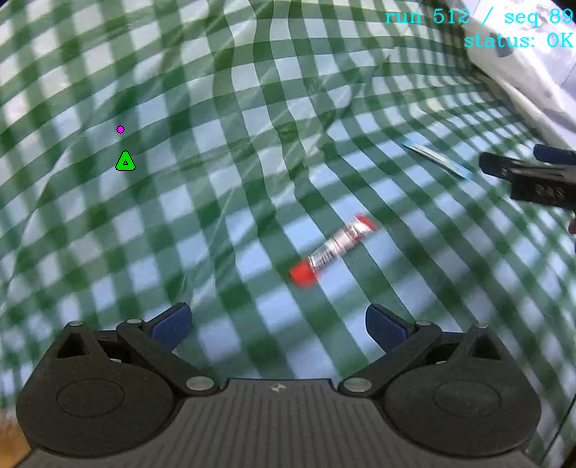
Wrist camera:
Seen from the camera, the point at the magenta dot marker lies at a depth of 22.1cm.
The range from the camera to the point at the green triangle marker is 23.5cm.
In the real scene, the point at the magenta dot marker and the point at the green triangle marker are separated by 3.3cm, point to point.
